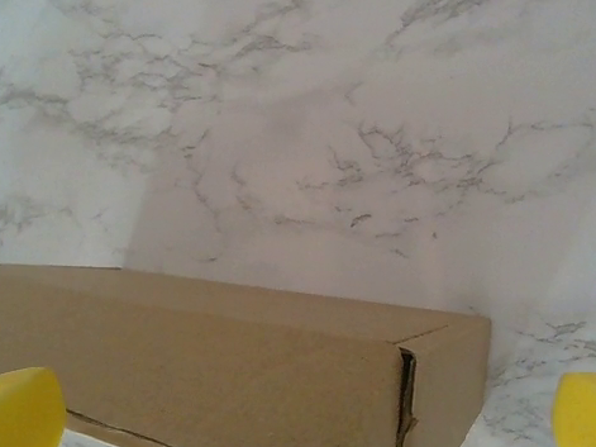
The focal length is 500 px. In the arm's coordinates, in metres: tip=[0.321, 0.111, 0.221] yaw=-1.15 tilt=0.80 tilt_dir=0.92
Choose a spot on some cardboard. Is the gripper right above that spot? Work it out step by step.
Cardboard: pixel (277, 395)
Where the gripper would land: (384, 377)
Gap right in the picture ≈ -0.027 m
Gap up in the picture ≈ -0.006 m
Picture right, in the arm's axes = (cos(yaw), sin(yaw)) = (cos(-1.15), sin(-1.15)) = (0.408, -0.913)
Picture up, in the arm's axes = (-sin(yaw), cos(yaw)) = (0.913, 0.408)
Move = gap right × picture right + gap up × picture up = -0.027 × (0.408, -0.913) + (-0.006) × (0.913, 0.408) = (-0.016, 0.022) m
Goal = tip + move = (0.321, 0.111) + (-0.016, 0.022) = (0.305, 0.133) m
Distance to move = √((-0.016)² + 0.022²) = 0.027 m
Lined up (within 0.02 m)? 0.027 ≥ 0.02, so no
